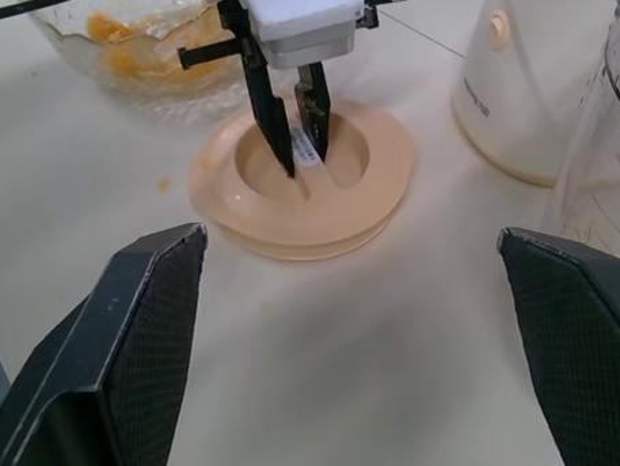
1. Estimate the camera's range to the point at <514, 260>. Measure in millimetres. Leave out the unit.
98
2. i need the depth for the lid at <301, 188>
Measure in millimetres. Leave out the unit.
309
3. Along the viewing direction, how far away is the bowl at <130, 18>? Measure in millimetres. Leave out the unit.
438
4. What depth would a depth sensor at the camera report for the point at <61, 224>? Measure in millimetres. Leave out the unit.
321
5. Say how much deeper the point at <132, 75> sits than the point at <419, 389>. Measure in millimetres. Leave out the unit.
114
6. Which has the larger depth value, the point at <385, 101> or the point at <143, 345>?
point at <385, 101>
